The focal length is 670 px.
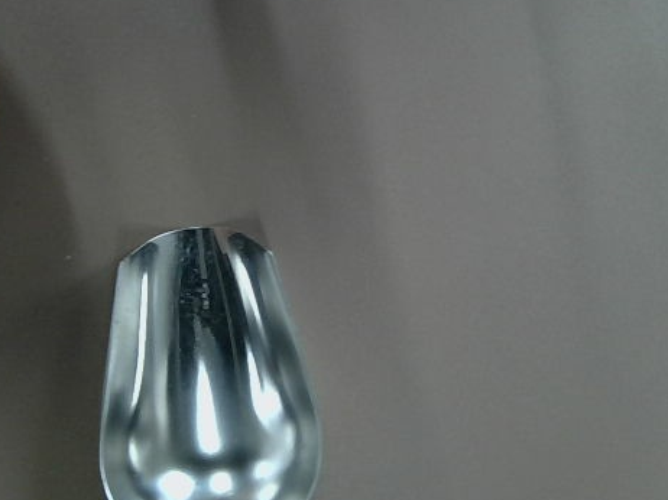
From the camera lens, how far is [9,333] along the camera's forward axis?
0.307 m

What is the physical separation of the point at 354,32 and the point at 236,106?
0.216 ft

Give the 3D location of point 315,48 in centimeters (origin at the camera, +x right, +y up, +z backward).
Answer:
(-0.9, 9.5, -31.8)

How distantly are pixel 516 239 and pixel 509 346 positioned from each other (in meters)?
0.055

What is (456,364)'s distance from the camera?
0.343m

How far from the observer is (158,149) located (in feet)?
1.020

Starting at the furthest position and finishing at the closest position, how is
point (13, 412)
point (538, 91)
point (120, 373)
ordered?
point (538, 91) > point (13, 412) > point (120, 373)

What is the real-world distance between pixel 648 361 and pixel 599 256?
63 millimetres

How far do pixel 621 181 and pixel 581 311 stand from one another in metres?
0.068

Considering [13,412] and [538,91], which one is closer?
[13,412]

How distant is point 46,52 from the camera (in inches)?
11.79

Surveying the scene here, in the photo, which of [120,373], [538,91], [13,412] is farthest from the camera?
[538,91]

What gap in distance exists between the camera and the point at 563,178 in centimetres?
34.3

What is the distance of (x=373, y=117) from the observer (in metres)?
0.325

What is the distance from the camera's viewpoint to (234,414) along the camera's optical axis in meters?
0.300

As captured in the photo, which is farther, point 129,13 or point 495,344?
point 495,344

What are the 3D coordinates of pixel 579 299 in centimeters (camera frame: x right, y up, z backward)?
(12.4, -2.6, -35.0)

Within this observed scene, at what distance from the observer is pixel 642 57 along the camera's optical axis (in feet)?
1.126

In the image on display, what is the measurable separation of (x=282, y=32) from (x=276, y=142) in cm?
5.0

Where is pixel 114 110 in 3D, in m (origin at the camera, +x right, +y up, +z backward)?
(-0.101, 0.065, -0.306)

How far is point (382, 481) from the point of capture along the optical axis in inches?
13.49

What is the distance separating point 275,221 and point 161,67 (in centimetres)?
8.9

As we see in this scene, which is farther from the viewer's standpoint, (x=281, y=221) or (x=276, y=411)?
(x=281, y=221)
